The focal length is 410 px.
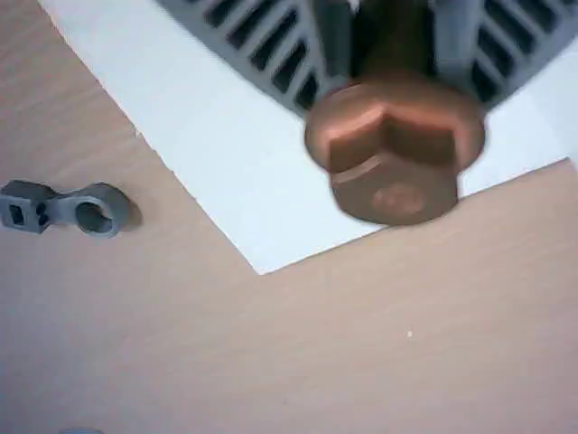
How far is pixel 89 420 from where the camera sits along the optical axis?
10.87 inches

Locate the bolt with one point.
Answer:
(393, 149)

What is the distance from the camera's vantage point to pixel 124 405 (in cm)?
27.3

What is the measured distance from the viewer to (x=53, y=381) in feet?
0.880
